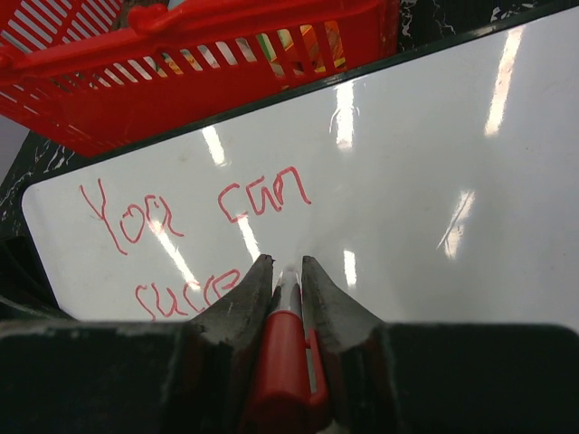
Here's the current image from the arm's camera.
what's the real distance the point at (243, 58) to the red marker near (282, 361)
(Unit: centimeters)
22.7 cm
The point at (328, 155) or the point at (56, 285): which one is nearer the camera?
the point at (328, 155)
I need to know: is the point at (426, 216) nearer the camera than the point at (174, 220) is?
yes
